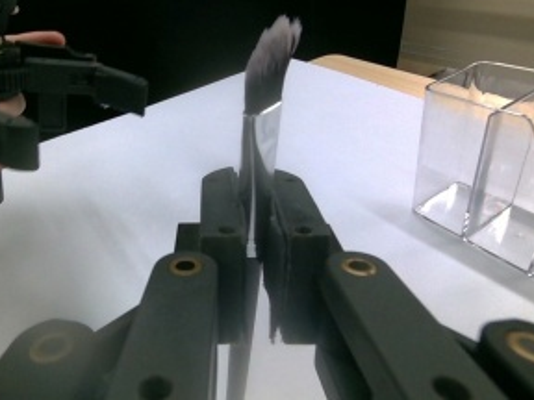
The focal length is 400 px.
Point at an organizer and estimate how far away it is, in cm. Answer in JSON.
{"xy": [510, 187], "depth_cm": 22.8}
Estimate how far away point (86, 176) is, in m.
0.431
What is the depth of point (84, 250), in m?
0.332
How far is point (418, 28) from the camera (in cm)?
152.2
